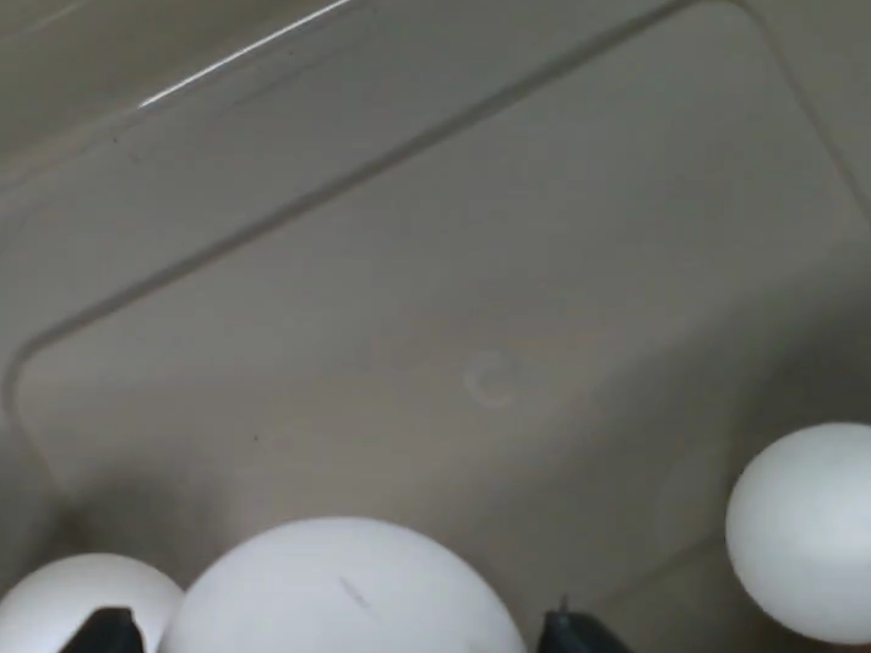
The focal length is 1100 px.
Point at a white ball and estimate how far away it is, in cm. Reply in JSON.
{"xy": [848, 544], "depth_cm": 18.9}
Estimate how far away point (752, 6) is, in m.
0.233
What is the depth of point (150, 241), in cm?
21.8
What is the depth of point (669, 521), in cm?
22.1
